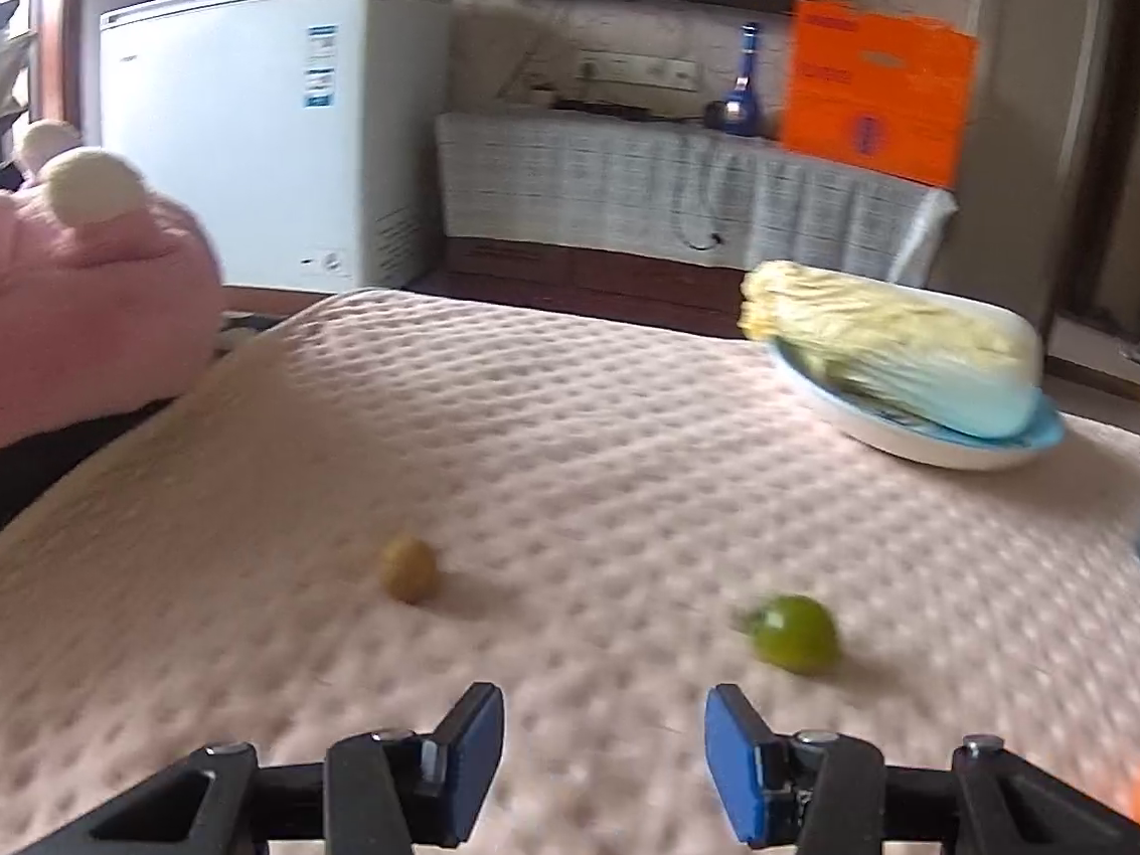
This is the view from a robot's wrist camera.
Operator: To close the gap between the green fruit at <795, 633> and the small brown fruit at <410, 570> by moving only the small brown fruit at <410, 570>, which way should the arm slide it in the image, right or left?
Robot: right
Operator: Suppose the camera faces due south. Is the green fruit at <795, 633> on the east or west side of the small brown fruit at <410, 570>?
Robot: west
